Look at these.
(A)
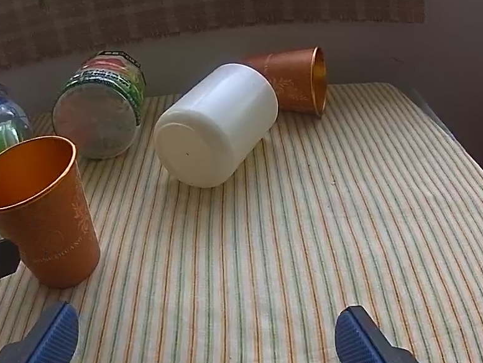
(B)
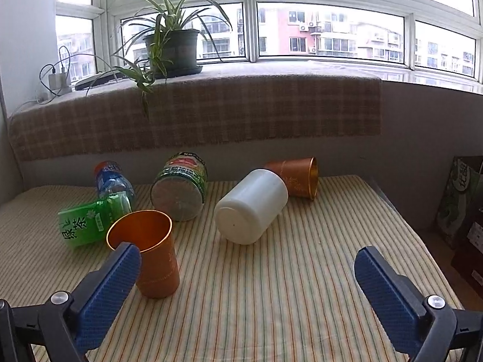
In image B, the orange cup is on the left.
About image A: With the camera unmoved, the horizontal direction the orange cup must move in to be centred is right.
